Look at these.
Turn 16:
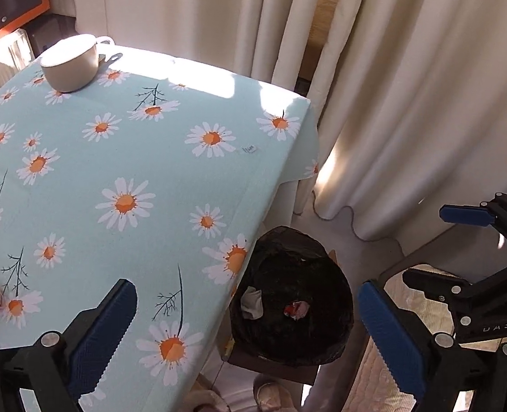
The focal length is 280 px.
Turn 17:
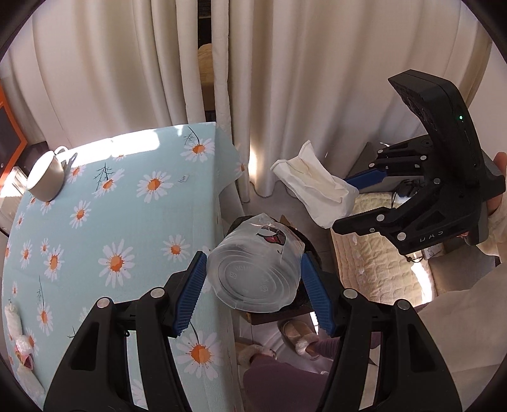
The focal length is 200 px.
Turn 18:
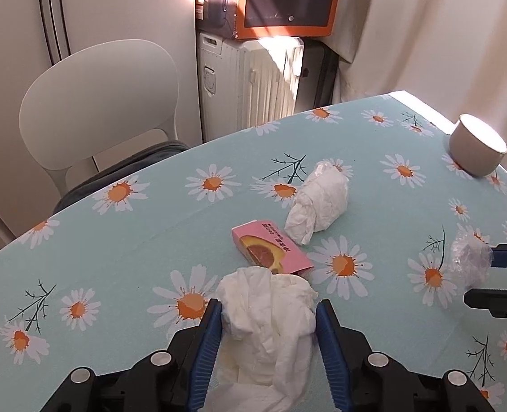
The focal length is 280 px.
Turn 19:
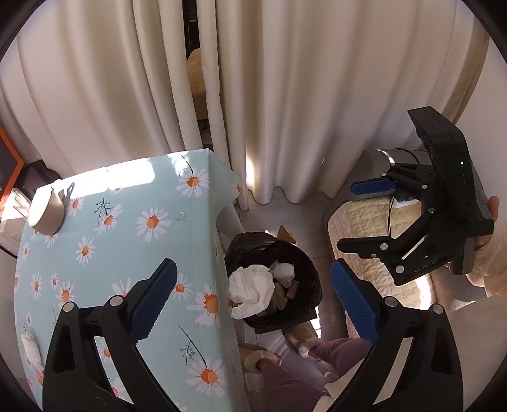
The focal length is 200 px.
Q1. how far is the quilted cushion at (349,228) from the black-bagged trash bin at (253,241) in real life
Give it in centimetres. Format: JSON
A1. {"answer_cm": 41.5}

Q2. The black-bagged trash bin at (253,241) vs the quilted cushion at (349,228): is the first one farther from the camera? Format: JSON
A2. {"answer": false}

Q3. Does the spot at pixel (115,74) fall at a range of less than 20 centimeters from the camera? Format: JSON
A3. {"answer": false}

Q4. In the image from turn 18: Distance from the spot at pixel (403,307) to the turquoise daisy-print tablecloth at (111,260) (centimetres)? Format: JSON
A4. {"answer_cm": 26.4}

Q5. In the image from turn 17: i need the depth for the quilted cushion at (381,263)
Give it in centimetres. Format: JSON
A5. {"answer_cm": 56.9}

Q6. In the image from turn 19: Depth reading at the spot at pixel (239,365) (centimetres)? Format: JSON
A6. {"answer_cm": 29.1}

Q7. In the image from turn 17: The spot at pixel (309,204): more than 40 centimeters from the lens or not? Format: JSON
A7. {"answer": false}

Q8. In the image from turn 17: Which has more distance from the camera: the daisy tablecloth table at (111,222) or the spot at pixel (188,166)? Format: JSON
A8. {"answer": "spot at pixel (188,166)"}

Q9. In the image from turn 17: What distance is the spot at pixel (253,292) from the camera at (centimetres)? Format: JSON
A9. {"answer_cm": 12.7}

